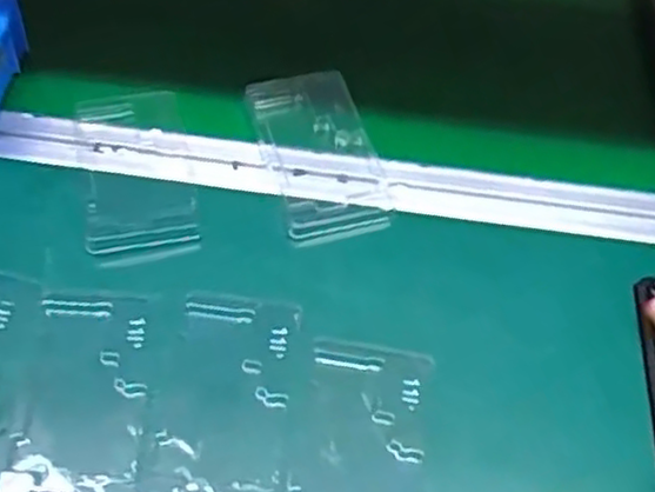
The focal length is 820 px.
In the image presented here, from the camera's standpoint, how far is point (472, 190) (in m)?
0.560

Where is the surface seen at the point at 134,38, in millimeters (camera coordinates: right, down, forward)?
(-183, -196, 776)

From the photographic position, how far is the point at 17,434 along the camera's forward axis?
1.473 feet

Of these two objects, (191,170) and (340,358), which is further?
(191,170)

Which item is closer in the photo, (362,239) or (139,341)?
(139,341)

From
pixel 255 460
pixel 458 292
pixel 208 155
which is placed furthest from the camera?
pixel 208 155

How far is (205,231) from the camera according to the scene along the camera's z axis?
0.526 m

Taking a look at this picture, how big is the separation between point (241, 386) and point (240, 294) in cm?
6.0

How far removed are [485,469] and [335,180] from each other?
21.3 cm

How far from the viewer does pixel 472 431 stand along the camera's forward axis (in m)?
0.469

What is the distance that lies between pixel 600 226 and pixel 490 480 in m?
0.192

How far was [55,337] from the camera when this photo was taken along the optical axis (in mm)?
478

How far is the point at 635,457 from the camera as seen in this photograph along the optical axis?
460 millimetres

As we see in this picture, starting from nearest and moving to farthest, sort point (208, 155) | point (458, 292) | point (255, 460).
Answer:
point (255, 460) → point (458, 292) → point (208, 155)

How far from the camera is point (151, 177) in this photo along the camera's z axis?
55.4cm

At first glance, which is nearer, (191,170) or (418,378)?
(418,378)

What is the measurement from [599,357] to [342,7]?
15.08 inches

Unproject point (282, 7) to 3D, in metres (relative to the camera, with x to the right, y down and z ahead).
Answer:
(-0.038, -0.204, 0.705)

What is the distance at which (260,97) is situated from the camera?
0.580 m

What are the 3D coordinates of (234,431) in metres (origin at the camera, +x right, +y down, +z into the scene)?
(-0.052, 0.103, 0.456)

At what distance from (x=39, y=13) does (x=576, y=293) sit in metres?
0.548

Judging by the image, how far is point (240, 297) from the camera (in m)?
0.501

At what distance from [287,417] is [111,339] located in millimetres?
113
